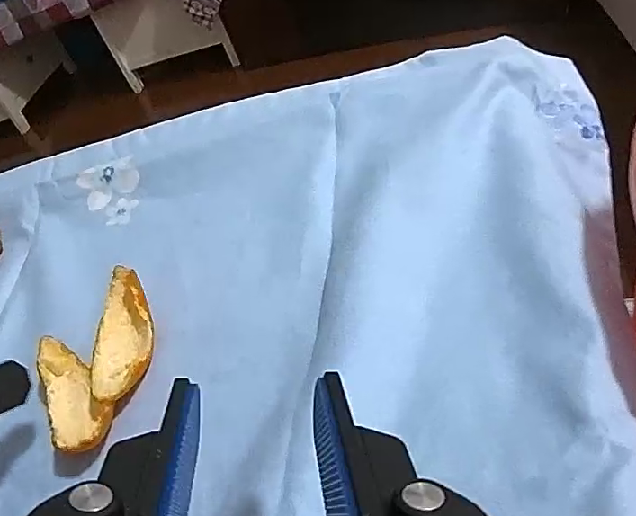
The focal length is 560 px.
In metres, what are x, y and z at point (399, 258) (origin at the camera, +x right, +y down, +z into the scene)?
(0.034, 0.000, 0.229)

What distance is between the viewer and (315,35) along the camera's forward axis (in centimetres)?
137.2

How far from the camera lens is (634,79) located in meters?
0.986

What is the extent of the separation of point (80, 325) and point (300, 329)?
0.121m

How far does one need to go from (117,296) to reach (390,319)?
128 mm

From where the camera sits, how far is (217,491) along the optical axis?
18.7 cm

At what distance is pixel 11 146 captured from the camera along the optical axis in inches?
69.14

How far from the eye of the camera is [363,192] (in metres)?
0.262

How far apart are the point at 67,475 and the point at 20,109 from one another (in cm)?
194.4

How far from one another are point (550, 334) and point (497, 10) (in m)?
1.270

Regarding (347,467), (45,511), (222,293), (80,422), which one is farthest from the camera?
(222,293)

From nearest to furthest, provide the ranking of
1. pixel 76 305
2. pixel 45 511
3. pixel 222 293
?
pixel 45 511, pixel 222 293, pixel 76 305

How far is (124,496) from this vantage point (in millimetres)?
79

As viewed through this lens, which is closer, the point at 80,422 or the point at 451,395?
the point at 451,395

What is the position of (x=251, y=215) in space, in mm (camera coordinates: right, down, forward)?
(-34, -22, 282)

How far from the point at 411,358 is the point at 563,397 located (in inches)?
2.30

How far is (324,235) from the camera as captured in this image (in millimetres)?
259

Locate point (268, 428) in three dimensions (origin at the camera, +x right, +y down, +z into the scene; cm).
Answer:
(-1.8, 6.3, 19.9)

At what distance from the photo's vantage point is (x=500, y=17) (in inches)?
48.57

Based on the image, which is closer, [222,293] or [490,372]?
[490,372]

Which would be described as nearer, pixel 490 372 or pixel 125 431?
pixel 490 372

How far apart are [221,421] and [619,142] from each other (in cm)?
95.3

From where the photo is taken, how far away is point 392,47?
133.3cm
